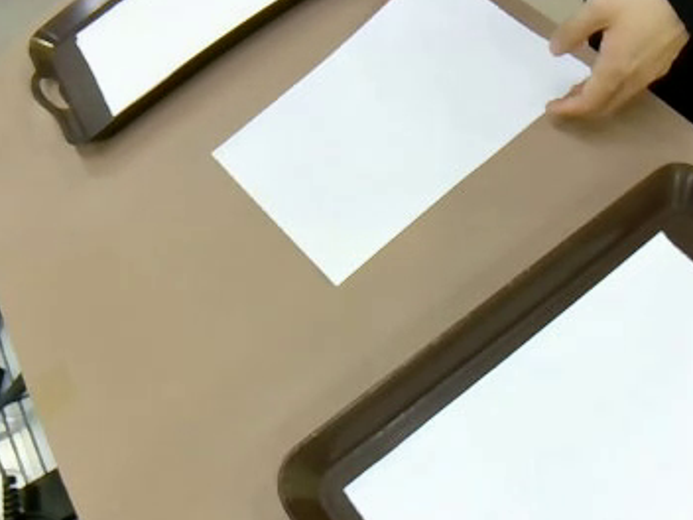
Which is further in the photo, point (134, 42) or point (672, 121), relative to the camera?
point (134, 42)

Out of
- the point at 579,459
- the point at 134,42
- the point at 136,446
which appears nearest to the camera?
the point at 579,459

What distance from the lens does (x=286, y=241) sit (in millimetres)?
600

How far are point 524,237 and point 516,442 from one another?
0.530 feet

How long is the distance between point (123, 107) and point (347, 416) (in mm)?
467

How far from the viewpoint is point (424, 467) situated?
465 mm

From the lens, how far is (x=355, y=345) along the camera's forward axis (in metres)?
0.534

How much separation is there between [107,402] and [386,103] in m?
0.362

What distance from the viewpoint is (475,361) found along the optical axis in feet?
1.599

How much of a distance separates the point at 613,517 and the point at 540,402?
0.304 feet

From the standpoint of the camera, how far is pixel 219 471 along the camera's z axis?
51.9 cm

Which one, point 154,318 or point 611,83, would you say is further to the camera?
point 154,318

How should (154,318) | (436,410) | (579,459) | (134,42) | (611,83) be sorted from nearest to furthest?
(579,459) → (436,410) → (611,83) → (154,318) → (134,42)

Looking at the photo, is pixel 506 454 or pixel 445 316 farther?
pixel 445 316

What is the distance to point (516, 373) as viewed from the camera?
477 millimetres

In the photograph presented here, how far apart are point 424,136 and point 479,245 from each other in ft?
0.400

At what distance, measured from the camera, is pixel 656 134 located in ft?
1.779

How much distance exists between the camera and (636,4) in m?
0.481

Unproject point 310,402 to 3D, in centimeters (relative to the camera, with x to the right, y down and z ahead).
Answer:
(-2.8, 10.6, 52.3)

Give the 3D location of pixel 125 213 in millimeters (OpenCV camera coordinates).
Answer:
(-219, -49, 681)

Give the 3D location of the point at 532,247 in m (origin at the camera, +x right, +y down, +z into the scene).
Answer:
(0.140, -0.011, 0.527)

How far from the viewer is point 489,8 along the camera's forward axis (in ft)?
2.179

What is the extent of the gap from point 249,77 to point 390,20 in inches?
6.09
